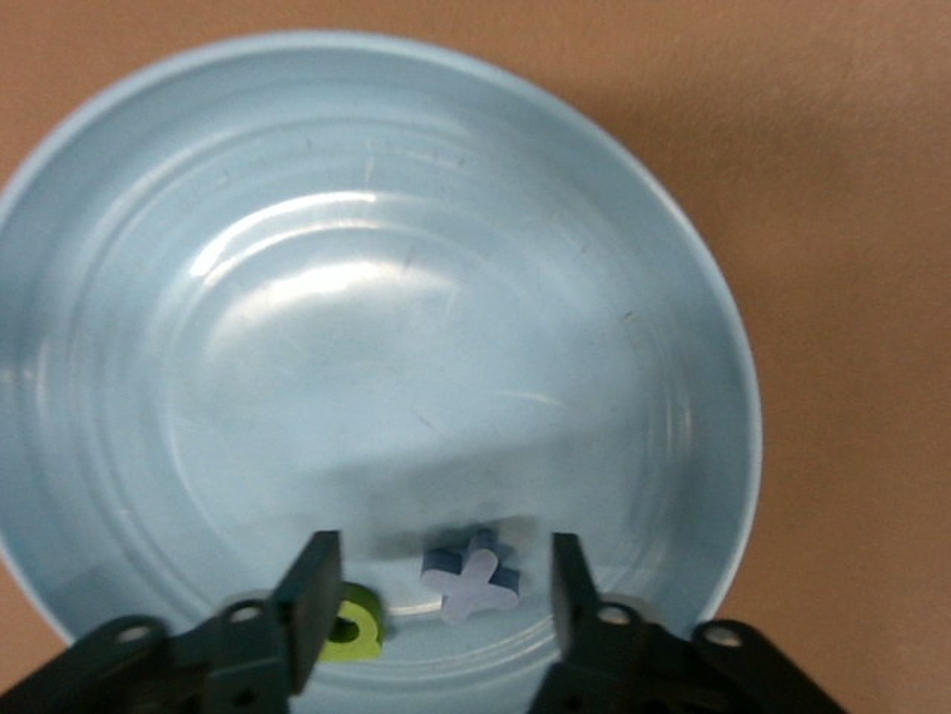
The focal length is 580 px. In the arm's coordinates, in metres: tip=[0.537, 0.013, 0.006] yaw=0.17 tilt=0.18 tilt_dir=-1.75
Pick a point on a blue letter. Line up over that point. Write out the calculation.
Blue letter: at (474, 579)
Spot straight below the gripper: (444, 578)
Error right in the picture ≈ 0.009 m
Error up in the picture ≈ -0.001 m
Picture right, in the arm's axes = (cos(yaw), sin(yaw)) = (cos(0.17), sin(0.17)) = (0.986, 0.169)
Picture up, in the arm's axes = (-sin(yaw), cos(yaw)) = (-0.169, 0.986)
Move = error right * picture right + error up * picture up = 0.009 * (0.986, 0.169) + (-0.001) * (-0.169, 0.986) = (0.009, 0.001) m
Target = tip + move = (0.537, 0.013) + (0.009, 0.001) = (0.546, 0.014) m
Distance to move = sqrt(0.009^2 + 0.001^2) = 0.009 m
Already lined up (within 0.02 m)? 0.009 < 0.02, so yes
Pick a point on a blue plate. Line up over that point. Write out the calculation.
Blue plate: at (654, 298)
Spot straight below the gripper: (444, 578)
Error right in the picture ≈ 0.053 m
Error up in the picture ≈ 0.081 m
Picture right, in the arm's axes = (cos(yaw), sin(yaw)) = (cos(0.17), sin(0.17)) = (0.986, 0.169)
Picture up, in the arm's axes = (-sin(yaw), cos(yaw)) = (-0.169, 0.986)
Move = error right * picture right + error up * picture up = 0.053 * (0.986, 0.169) + 0.081 * (-0.169, 0.986) = (0.039, 0.089) m
Target = tip + move = (0.537, 0.013) + (0.039, 0.089) = (0.576, 0.102) m
Distance to move = sqrt(0.039^2 + 0.089^2) = 0.097 m
Already lined up (within 0.02 m)? 0.097 >= 0.02, so no
